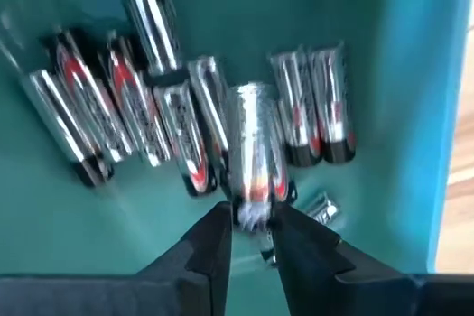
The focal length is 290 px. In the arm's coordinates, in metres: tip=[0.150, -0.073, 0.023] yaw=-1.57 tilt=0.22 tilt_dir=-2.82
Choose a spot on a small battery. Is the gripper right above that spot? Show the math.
Small battery: at (328, 63)
Where the gripper would land: (255, 215)
Gap right in the image ≈ 0.028 m
Gap up in the image ≈ 0.049 m
Image right, in the arm's axes = (cos(yaw), sin(yaw)) = (cos(-1.57), sin(-1.57)) = (0.001, -1.000)
Image up, in the arm's axes = (-sin(yaw), cos(yaw)) = (1.000, 0.001)
Move = gap right × image right + gap up × image up = 0.028 × (0.001, -1.000) + 0.049 × (1.000, 0.001) = (0.049, -0.028) m
New position = tip + move = (0.150, -0.073) + (0.049, -0.028) = (0.199, -0.101) m
Length of the move = √(0.049² + (-0.028)²) = 0.056 m
Lined up (within 0.02 m)? 0.056 ≥ 0.02, so no
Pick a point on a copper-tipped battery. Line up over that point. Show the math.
Copper-tipped battery: at (133, 94)
Where the gripper would land: (255, 215)
Gap right in the image ≈ -0.042 m
Gap up in the image ≈ 0.041 m
Image right, in the arm's axes = (cos(yaw), sin(yaw)) = (cos(-1.57), sin(-1.57)) = (0.001, -1.000)
Image up, in the arm's axes = (-sin(yaw), cos(yaw)) = (1.000, 0.001)
Move = gap right × image right + gap up × image up = -0.042 × (0.001, -1.000) + 0.041 × (1.000, 0.001) = (0.041, 0.042) m
New position = tip + move = (0.150, -0.073) + (0.041, 0.042) = (0.191, -0.031) m
Length of the move = √(0.041² + 0.042²) = 0.059 m
Lined up already (within 0.02 m)? 0.059 ≥ 0.02, so no
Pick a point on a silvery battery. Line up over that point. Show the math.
Silvery battery: at (173, 97)
Where the gripper would land: (255, 215)
Gap right in the image ≈ -0.027 m
Gap up in the image ≈ 0.040 m
Image right, in the arm's axes = (cos(yaw), sin(yaw)) = (cos(-1.57), sin(-1.57)) = (0.001, -1.000)
Image up, in the arm's axes = (-sin(yaw), cos(yaw)) = (1.000, 0.001)
Move = gap right × image right + gap up × image up = -0.027 × (0.001, -1.000) + 0.040 × (1.000, 0.001) = (0.040, 0.027) m
New position = tip + move = (0.150, -0.073) + (0.040, 0.027) = (0.190, -0.046) m
Length of the move = √(0.040² + 0.027²) = 0.048 m
Lined up already (within 0.02 m)? 0.048 ≥ 0.02, so no
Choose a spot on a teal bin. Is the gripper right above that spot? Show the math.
Teal bin: at (101, 231)
Where the gripper would land: (255, 215)
Gap right in the image ≈ -0.069 m
Gap up in the image ≈ -0.025 m
Image right, in the arm's axes = (cos(yaw), sin(yaw)) = (cos(-1.57), sin(-1.57)) = (0.001, -1.000)
Image up, in the arm's axes = (-sin(yaw), cos(yaw)) = (1.000, 0.001)
Move = gap right × image right + gap up × image up = -0.069 × (0.001, -1.000) + (-0.025) × (1.000, 0.001) = (-0.025, 0.069) m
New position = tip + move = (0.150, -0.073) + (-0.025, 0.069) = (0.125, -0.004) m
Length of the move = √((-0.025)² + 0.069²) = 0.073 m
Lined up (within 0.02 m)? 0.073 ≥ 0.02, so no
